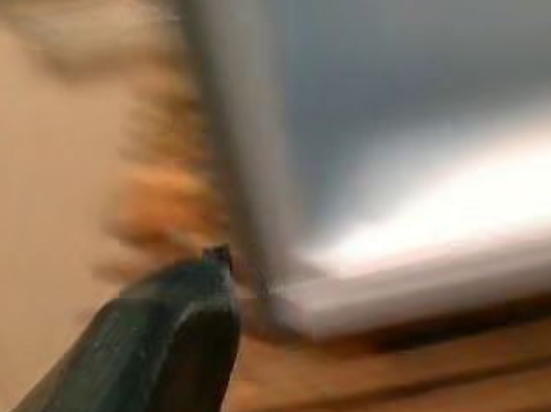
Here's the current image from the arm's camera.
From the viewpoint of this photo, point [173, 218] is 46.9 cm away.
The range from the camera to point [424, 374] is 33.4 cm.
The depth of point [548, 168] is 36.7 cm.
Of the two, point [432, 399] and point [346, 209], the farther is point [346, 209].
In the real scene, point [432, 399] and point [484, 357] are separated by 3.4 cm, point to point.
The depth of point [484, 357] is 33.3 cm.
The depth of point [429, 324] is 34.8 cm.
